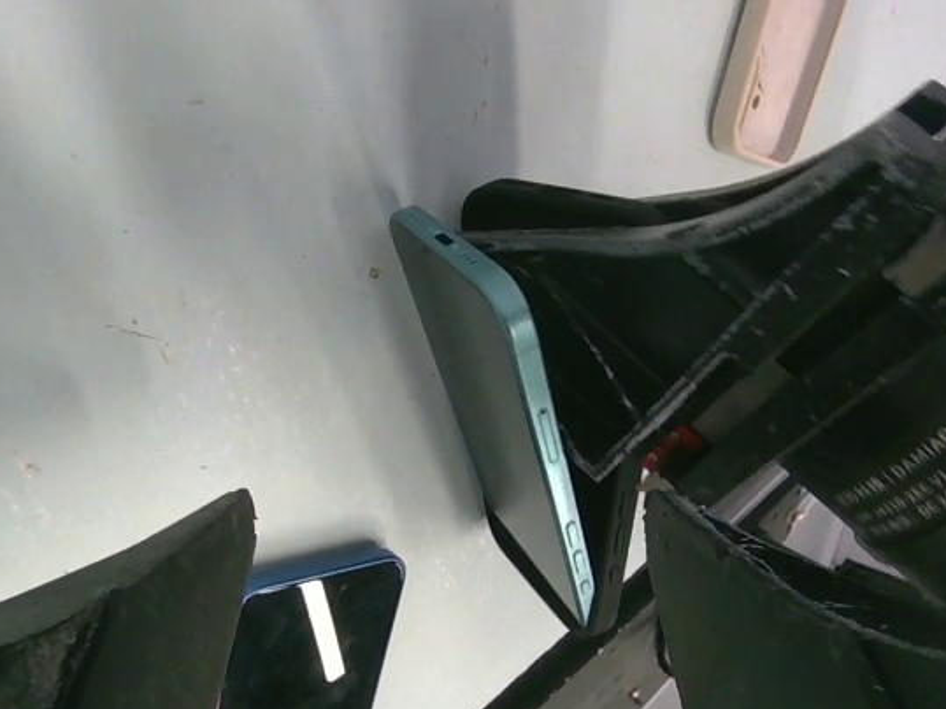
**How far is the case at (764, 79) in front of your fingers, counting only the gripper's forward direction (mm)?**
approximately 233 mm

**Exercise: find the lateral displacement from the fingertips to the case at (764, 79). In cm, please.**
right 14.2 cm

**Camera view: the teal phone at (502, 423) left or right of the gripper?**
right

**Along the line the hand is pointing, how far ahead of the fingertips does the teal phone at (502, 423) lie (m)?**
approximately 0.045 m

